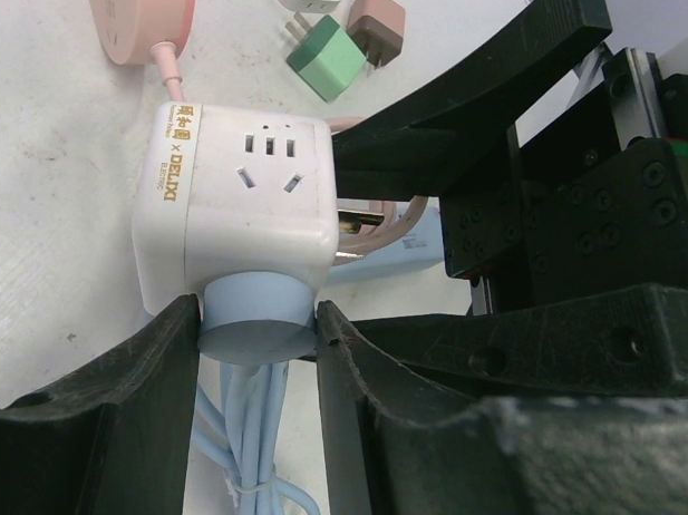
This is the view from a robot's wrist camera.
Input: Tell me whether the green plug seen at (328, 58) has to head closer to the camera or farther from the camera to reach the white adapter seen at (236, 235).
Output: closer
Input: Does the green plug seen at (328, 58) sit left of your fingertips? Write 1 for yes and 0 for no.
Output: 0
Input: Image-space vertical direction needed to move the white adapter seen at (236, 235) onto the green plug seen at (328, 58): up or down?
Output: up
